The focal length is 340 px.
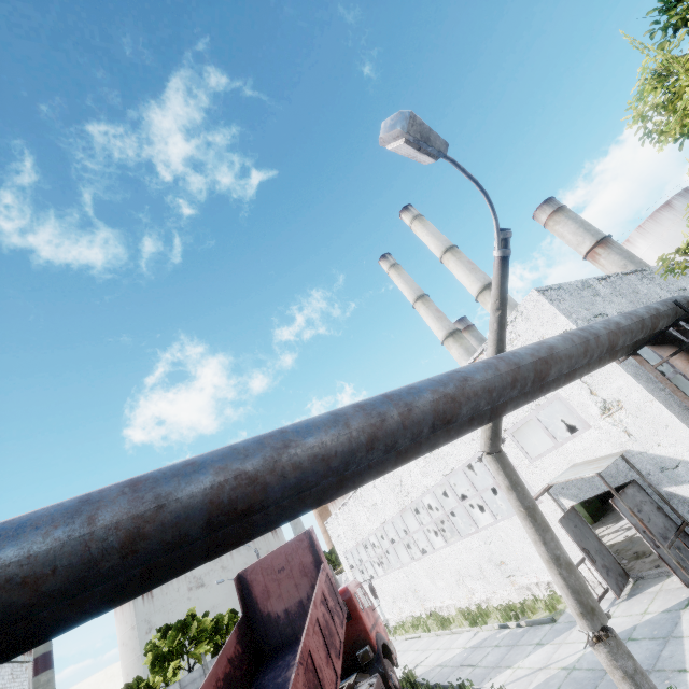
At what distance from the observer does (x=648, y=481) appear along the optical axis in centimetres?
923

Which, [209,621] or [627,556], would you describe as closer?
[627,556]

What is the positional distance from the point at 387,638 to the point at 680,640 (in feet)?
30.6

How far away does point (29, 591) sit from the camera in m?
1.88

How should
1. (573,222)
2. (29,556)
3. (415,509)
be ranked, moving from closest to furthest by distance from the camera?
(29,556) → (415,509) → (573,222)

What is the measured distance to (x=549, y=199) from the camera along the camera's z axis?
72.1m

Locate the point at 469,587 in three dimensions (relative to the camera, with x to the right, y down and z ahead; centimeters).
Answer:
(579, 1121, 1591)

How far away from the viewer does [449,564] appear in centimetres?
1681

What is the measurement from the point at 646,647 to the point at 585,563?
127 inches

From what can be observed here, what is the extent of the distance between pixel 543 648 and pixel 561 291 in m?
10.5

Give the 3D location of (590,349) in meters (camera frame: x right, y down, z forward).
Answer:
(3.78, 0.07, 5.29)

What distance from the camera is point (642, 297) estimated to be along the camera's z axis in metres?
13.2

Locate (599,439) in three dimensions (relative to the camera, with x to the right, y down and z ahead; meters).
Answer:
(7.49, 2.80, 10.14)

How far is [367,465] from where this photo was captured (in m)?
3.97

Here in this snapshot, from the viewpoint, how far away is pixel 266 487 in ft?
8.48

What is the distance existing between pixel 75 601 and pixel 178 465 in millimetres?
1297

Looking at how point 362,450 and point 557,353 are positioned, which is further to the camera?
point 557,353

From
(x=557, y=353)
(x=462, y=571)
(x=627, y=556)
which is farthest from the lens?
(x=462, y=571)

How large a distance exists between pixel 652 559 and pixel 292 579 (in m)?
11.1

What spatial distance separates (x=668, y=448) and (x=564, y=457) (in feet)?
8.98

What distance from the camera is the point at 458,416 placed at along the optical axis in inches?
147

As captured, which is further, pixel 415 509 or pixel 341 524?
pixel 415 509

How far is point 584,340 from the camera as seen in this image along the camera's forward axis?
5277mm
